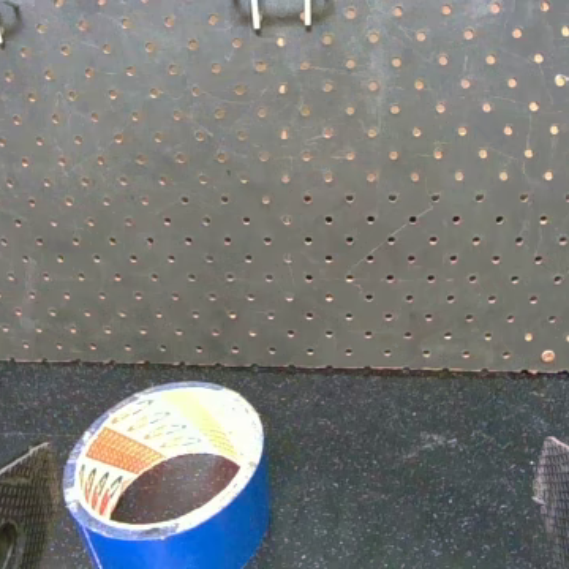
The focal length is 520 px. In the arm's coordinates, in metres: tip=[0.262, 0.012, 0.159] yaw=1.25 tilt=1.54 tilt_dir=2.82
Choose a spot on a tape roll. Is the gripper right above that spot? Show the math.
Tape roll: pixel (171, 473)
Spot straight below the gripper: below the picture
Gap right in the picture ≈ -0.080 m
Gap up in the picture ≈ 0.126 m
Picture right, in the arm's axes = (cos(yaw), sin(yaw)) = (cos(1.25), sin(1.25)) = (0.315, 0.949)
Picture up, in the arm's axes = (-sin(yaw), cos(yaw)) = (-0.949, 0.315)
Move = gap right × picture right + gap up × picture up = -0.080 × (0.315, 0.949) + 0.126 × (-0.949, 0.315) = (-0.145, -0.036) m
New position = tip + move = (0.262, 0.012) + (-0.145, -0.036) = (0.117, -0.024) m
Distance to move = √((-0.145)² + (-0.036)²) = 0.149 m
Lined up (within 0.02 m)? 0.149 ≥ 0.02, so no
